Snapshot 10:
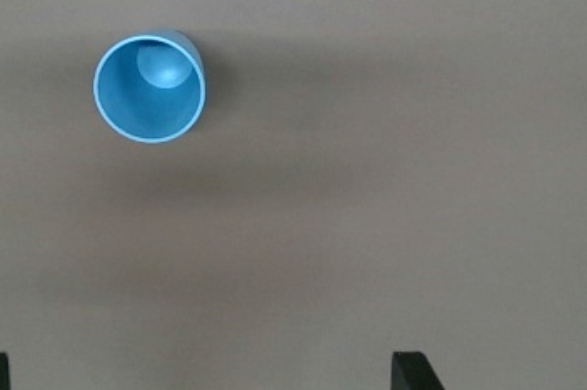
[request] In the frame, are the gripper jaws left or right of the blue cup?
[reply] Right
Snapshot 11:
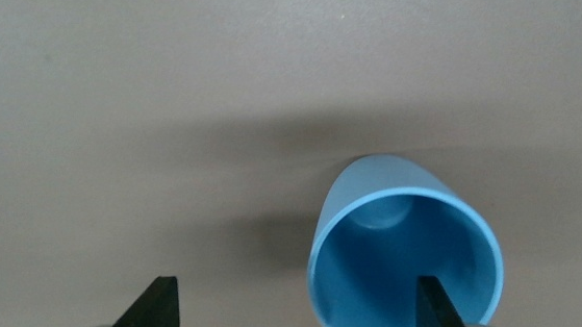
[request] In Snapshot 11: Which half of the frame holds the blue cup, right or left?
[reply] Right
